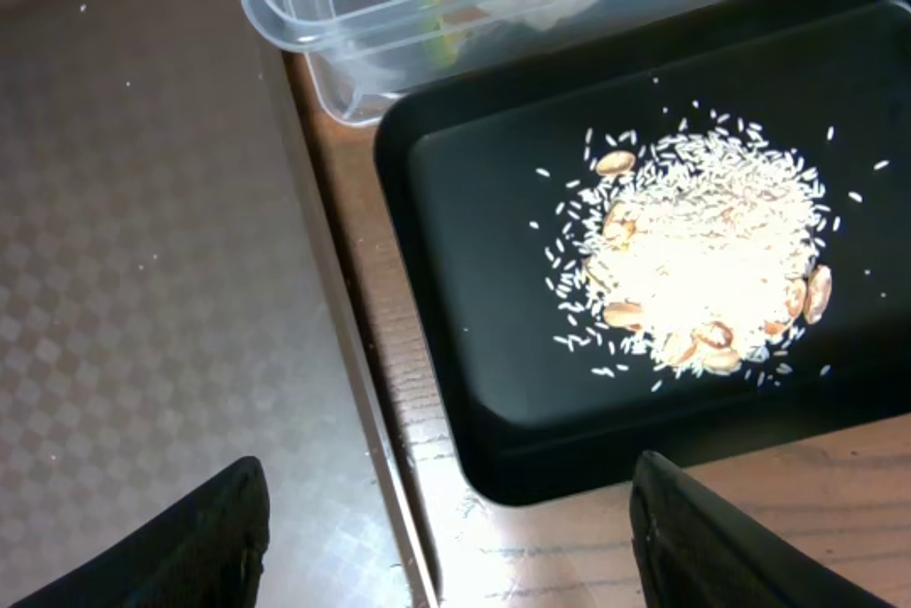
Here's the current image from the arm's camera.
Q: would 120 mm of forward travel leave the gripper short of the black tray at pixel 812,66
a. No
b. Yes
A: b
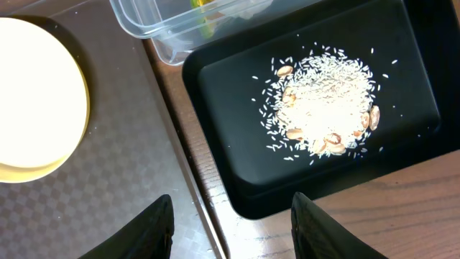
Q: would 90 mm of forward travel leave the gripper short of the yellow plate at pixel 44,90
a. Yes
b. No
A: a
